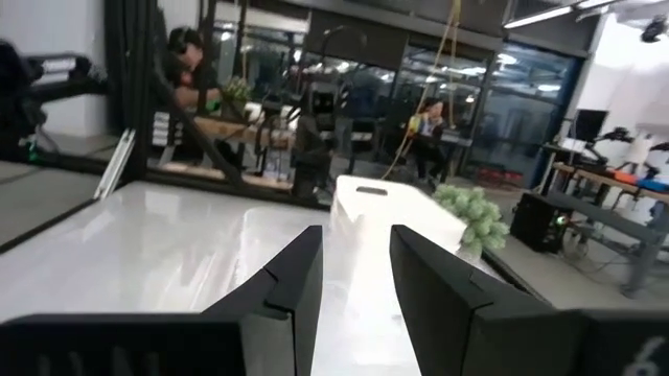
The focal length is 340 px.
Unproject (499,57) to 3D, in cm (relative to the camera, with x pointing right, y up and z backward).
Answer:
(188.1, 147.4, -382.3)

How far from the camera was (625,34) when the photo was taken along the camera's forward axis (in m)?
3.60

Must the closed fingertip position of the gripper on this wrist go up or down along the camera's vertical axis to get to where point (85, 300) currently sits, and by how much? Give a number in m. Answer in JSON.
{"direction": "down", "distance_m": 0.110}

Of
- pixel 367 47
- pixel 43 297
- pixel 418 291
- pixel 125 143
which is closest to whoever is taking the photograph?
pixel 418 291

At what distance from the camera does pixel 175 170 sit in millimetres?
779

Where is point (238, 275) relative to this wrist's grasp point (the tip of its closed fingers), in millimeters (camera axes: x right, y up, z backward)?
(-144, -105, -378)

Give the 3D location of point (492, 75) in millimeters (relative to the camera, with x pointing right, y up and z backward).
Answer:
(1812, 1274, -3830)

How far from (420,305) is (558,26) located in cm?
496.5

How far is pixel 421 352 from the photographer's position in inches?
3.21

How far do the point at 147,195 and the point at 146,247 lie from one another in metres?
0.24

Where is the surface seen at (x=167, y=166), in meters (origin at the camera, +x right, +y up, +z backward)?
(-0.374, 0.050, -0.775)

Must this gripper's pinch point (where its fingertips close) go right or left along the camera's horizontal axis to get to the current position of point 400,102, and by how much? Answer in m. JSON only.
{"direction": "right", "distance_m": 0.697}

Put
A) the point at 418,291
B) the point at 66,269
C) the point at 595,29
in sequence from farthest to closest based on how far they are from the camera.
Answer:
the point at 595,29
the point at 66,269
the point at 418,291

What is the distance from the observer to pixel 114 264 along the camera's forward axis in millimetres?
464

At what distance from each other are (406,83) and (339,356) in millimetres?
3452

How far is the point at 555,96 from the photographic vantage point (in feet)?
13.34

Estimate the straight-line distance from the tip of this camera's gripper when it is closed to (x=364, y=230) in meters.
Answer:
0.31

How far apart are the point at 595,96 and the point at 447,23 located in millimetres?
1925

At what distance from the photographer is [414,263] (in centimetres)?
8.3

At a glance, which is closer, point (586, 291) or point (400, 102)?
point (586, 291)

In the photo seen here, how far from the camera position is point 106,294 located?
15.95 inches

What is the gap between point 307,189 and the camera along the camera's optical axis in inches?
30.14

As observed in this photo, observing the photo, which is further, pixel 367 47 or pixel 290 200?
pixel 367 47

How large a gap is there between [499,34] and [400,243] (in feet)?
14.25

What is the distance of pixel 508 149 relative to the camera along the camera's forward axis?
13.379 ft

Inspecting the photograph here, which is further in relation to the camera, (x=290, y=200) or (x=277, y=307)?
(x=290, y=200)

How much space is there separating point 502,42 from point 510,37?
20.2 cm
